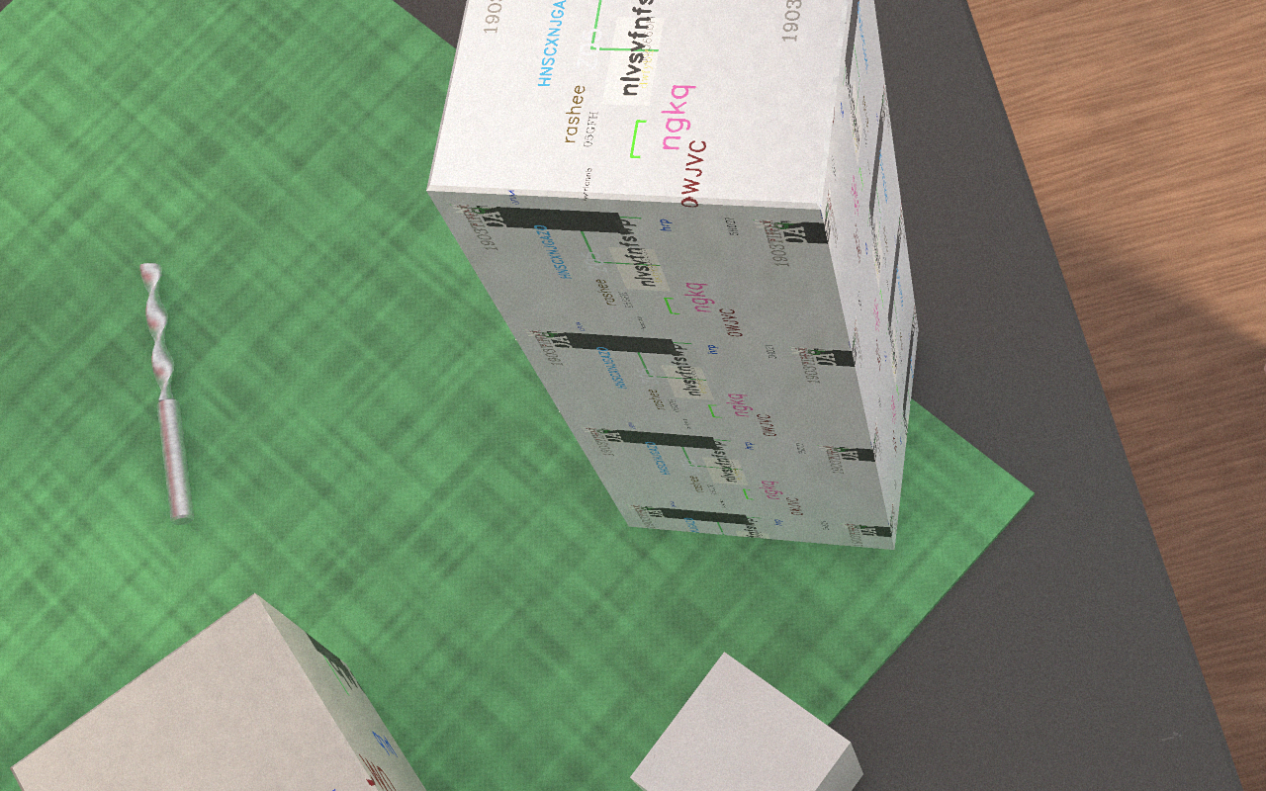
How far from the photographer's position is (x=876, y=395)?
17.34 inches

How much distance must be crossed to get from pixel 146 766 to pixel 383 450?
0.419 feet

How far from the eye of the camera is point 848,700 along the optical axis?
496 mm

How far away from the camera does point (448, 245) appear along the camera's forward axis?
570 millimetres

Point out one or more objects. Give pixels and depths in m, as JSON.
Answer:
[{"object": "box", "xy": [696, 250], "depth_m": 0.357}]

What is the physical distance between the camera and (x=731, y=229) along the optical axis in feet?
1.14

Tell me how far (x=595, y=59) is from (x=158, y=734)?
20.2 cm

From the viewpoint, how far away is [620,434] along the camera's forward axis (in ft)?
1.50

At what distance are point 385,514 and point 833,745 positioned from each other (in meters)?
0.15

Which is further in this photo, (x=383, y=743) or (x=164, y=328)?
(x=164, y=328)

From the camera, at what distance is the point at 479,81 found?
1.169 ft

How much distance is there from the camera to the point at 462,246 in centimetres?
37.1

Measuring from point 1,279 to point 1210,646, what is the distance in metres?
0.90

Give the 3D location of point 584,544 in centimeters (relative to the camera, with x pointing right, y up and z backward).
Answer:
(-1.3, -4.0, -52.6)

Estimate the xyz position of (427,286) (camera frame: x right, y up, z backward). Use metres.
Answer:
(-0.060, 0.032, -0.566)

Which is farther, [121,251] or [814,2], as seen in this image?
[121,251]

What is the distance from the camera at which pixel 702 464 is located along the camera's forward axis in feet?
1.53

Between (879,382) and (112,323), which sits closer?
(879,382)
